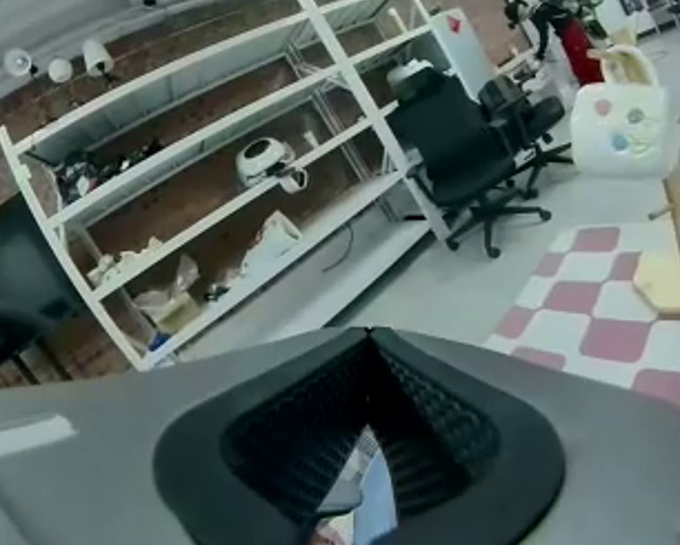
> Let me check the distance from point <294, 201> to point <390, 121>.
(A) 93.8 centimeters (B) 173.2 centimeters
A
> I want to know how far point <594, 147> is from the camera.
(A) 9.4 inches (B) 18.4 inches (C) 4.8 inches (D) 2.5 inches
A
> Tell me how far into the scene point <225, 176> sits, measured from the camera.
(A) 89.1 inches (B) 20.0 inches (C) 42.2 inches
A
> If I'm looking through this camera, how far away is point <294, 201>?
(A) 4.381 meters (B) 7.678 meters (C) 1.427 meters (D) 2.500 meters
D
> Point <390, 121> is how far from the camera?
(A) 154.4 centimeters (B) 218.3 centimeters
B
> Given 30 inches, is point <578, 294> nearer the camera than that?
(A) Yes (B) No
A
